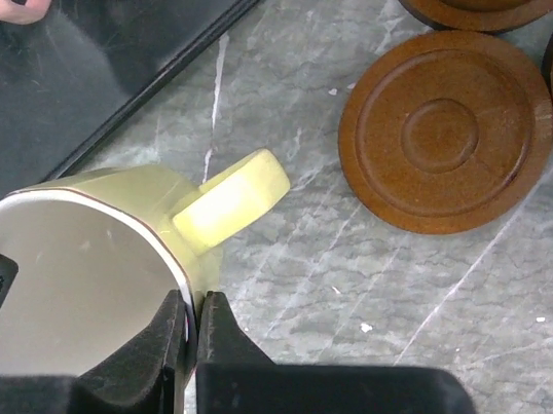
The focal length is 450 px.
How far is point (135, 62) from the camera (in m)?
0.282
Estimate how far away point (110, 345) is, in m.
0.183
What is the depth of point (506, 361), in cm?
26.6
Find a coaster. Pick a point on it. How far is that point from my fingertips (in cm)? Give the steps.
Where the fingertips would meet: at (200, 300), depth ≈ 14.9 cm
Coaster: at (447, 136), depth ≈ 24.6 cm
Ahead = object depth − fingertip depth = 24.6 − 14.9 = 9.7 cm
Right of the fingertips ≈ 13.3 cm
Down from the fingertips ≈ -7.9 cm
Total distance = √(ahead² + right² + down²) = √(9.7² + 13.3² + (-7.9)²) = 18.3 cm
